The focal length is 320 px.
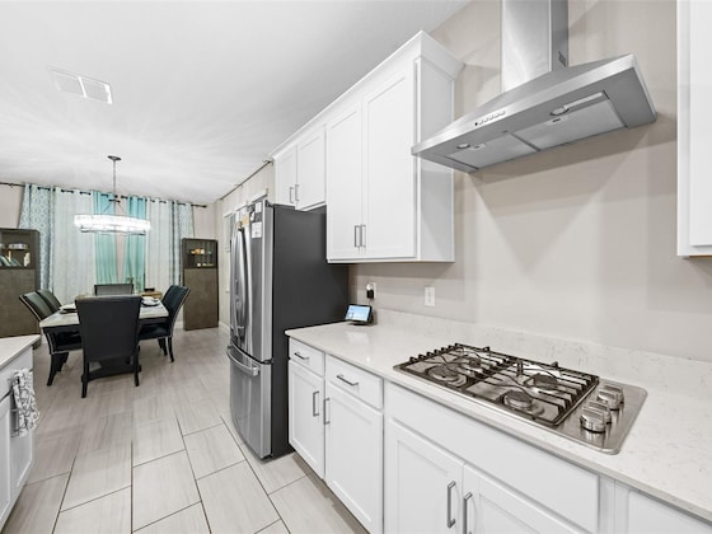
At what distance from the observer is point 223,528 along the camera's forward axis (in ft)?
5.31

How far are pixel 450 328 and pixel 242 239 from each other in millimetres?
1538

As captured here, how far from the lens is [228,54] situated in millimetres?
2209

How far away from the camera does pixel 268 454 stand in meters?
2.13

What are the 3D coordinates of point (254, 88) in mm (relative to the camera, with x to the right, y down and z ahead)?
(-807, -1449, 2612)

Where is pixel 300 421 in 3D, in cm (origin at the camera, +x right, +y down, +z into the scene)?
(-34, 97, 200)

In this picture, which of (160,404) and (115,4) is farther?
(160,404)

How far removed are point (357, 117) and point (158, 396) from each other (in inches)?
126

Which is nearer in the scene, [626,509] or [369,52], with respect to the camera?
[626,509]

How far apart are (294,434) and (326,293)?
96 centimetres

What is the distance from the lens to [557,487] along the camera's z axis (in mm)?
781

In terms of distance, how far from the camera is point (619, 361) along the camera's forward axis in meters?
1.18

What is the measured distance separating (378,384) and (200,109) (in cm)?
294

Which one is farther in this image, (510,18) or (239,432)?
(239,432)

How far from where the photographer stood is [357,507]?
1.50 meters

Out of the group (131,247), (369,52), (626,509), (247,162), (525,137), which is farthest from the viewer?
(131,247)

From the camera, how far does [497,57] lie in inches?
63.5

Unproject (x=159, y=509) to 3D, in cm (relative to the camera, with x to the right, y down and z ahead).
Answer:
(-105, 130, 176)

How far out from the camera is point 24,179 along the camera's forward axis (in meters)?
5.28

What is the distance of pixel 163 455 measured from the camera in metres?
2.24

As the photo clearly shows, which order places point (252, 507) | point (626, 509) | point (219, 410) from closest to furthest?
point (626, 509) < point (252, 507) < point (219, 410)

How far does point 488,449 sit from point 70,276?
23.4 ft

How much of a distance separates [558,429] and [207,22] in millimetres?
2616
